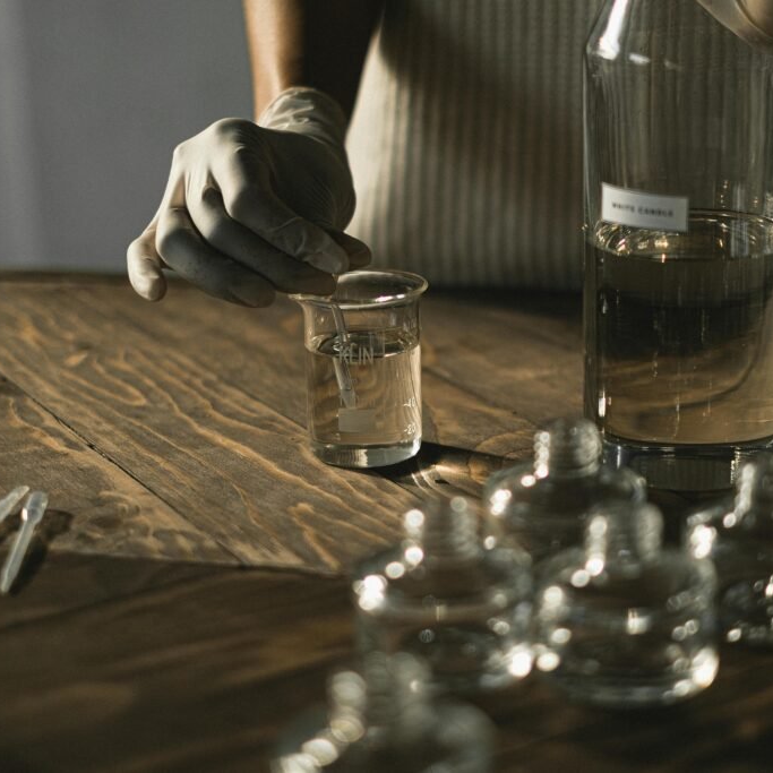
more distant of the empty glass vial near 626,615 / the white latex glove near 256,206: The white latex glove.
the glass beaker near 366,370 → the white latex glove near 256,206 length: 11 centimeters.
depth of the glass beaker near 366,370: 103 centimeters.
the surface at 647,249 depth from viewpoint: 98 centimeters.
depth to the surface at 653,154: 97 centimeters.
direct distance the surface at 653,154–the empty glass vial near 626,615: 25 centimeters.
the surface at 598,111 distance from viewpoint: 98 centimeters.
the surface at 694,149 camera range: 97 centimeters.
